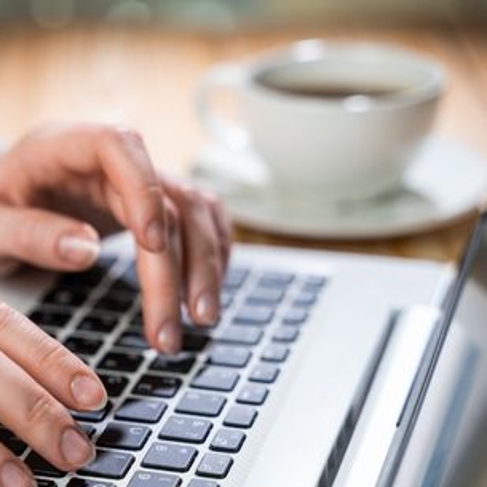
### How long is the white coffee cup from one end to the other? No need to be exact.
Approximately 10 centimetres

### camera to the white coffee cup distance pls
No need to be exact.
Approximately 78 centimetres

